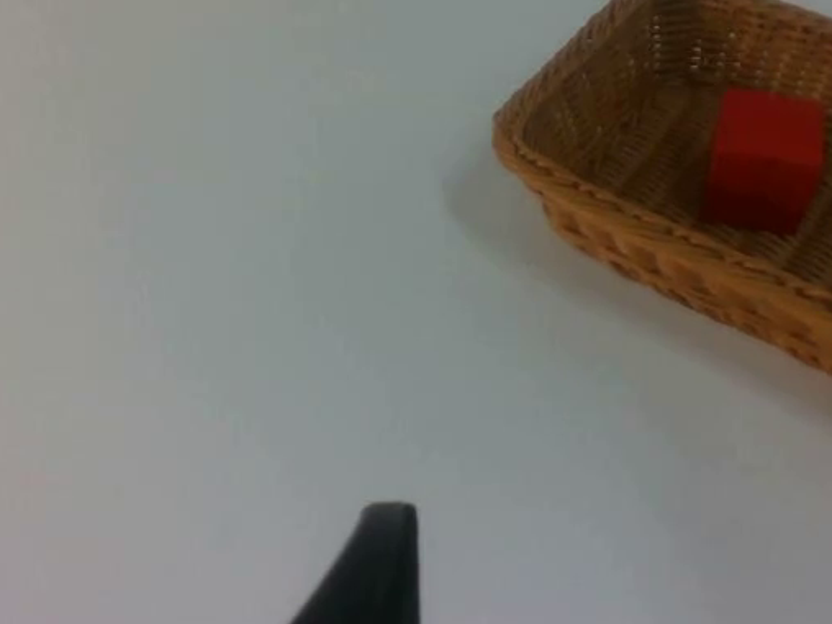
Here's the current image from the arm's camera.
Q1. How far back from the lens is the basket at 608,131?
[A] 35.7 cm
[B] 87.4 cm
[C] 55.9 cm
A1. C

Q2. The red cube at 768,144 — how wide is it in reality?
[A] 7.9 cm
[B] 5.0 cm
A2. B

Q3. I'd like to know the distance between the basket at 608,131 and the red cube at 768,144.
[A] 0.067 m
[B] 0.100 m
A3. B

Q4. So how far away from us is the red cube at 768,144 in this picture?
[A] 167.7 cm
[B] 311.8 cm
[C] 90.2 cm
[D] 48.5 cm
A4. D

